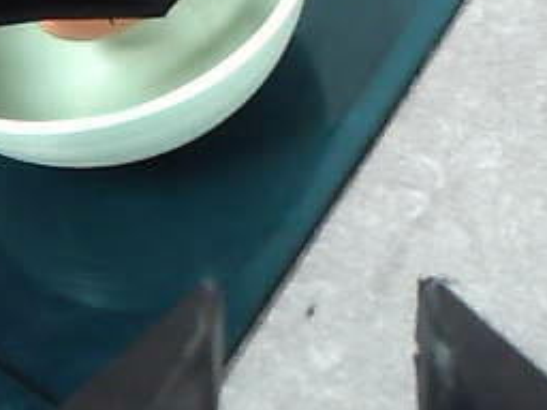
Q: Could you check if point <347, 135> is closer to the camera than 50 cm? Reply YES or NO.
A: YES
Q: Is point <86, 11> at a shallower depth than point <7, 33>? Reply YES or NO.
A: YES
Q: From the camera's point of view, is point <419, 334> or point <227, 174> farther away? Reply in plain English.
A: Farther: point <227, 174>
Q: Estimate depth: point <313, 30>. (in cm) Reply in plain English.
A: I'd estimate 32.6 cm.
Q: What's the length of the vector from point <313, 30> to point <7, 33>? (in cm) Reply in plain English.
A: Around 10.2 cm.
